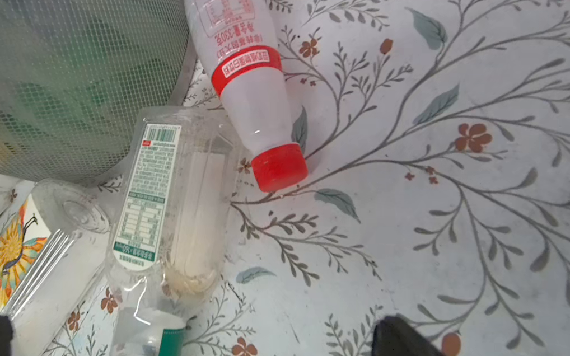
how much farther the point at (125, 162) is than the point at (517, 128) (cm)	5.5
how much farther the point at (154, 20) is than the point at (35, 68) (cm)	6.1
how much farther the point at (99, 168) is than the point at (547, 7) (cm)	3.6
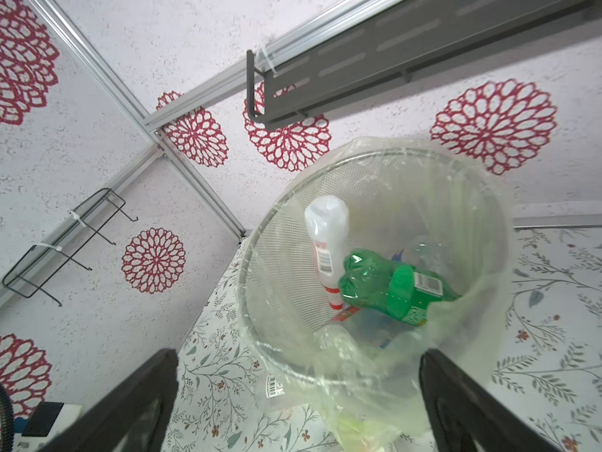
how much farther the point at (226, 278) is than the point at (341, 20) (cm)	43.0
how much farther the point at (489, 164) is than the point at (373, 380) (cm)	29.4
how much farther the point at (249, 193) is than the point at (38, 281) (cm)	26.7
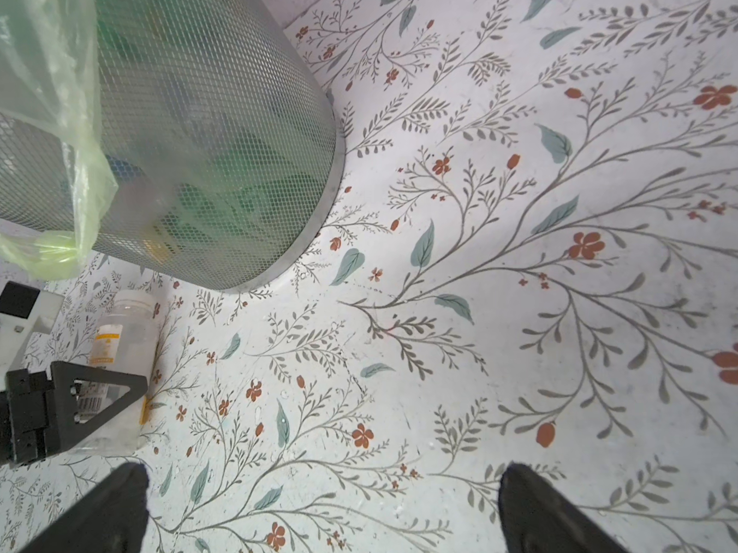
how much farther the point at (158, 364) is than the point at (302, 548) (cm)	13.7
how much farther the point at (375, 382) is than the point at (41, 125) (cm)	10.0
